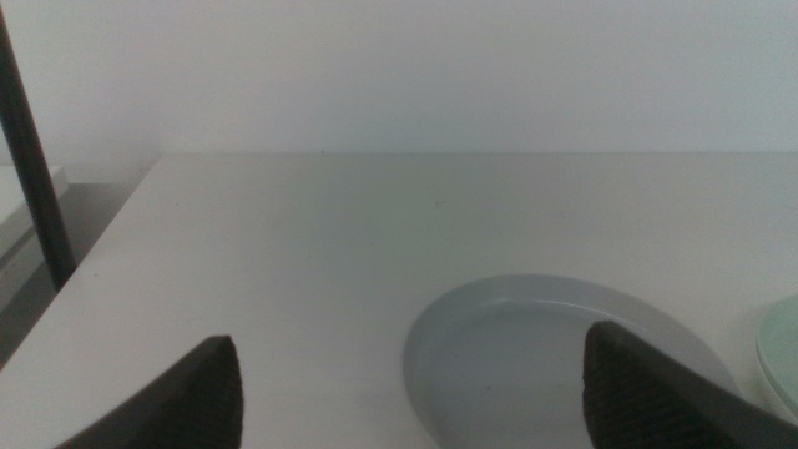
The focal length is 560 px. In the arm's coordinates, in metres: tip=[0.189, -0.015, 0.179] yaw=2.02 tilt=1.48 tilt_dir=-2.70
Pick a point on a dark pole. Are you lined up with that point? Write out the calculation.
Dark pole: at (15, 110)
Going straight down, the gripper lands: below the picture
Error right in the picture ≈ -0.244 m
Error up in the picture ≈ 0.265 m
Picture right, in the arm's axes = (cos(yaw), sin(yaw)) = (cos(2.02), sin(2.02)) = (-0.434, 0.901)
Picture up, in the arm's axes = (-sin(yaw), cos(yaw)) = (-0.901, -0.434)
Move = error right × picture right + error up × picture up = -0.244 × (-0.434, 0.901) + 0.265 × (-0.901, -0.434) = (-0.133, -0.335) m
Target = tip + move = (0.189, -0.015) + (-0.133, -0.335) = (0.056, -0.350) m
Length of the move = √((-0.133)² + (-0.335)²) = 0.360 m
Lined up (within 0.02 m)? 0.360 ≥ 0.02, so no
